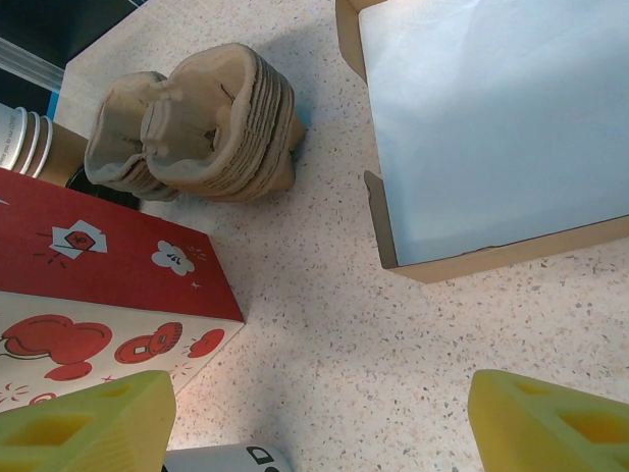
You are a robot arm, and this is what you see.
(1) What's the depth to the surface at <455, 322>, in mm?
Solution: 233
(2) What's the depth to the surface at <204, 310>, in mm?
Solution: 306
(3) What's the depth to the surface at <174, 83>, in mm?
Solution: 317
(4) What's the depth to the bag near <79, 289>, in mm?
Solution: 241
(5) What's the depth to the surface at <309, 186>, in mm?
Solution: 327
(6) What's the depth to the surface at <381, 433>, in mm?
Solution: 243
